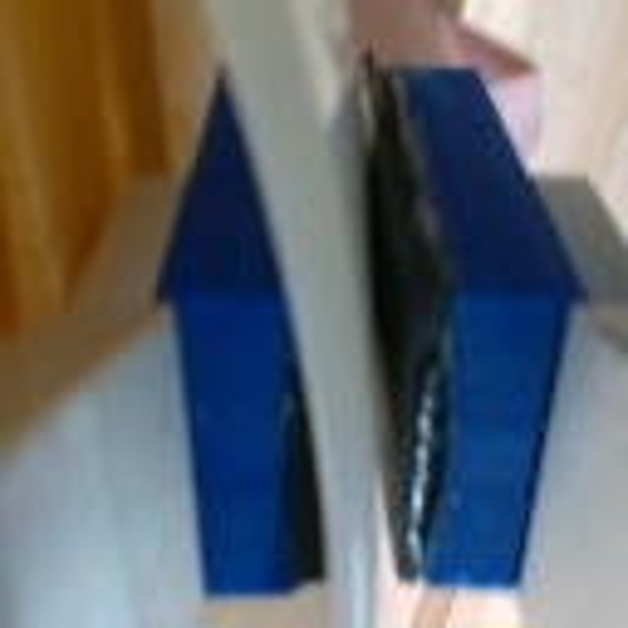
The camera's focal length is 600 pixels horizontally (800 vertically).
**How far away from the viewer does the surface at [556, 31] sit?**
Roughly 0.323m.

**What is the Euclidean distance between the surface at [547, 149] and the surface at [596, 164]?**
Roughly 0.032m.

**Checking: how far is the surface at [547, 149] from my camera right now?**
Roughly 0.346m.

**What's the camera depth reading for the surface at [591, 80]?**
Roughly 0.333m.

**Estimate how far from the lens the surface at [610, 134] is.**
Roughly 0.346m.

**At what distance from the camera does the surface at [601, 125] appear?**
Roughly 0.344m.

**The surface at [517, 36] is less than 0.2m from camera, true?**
No.

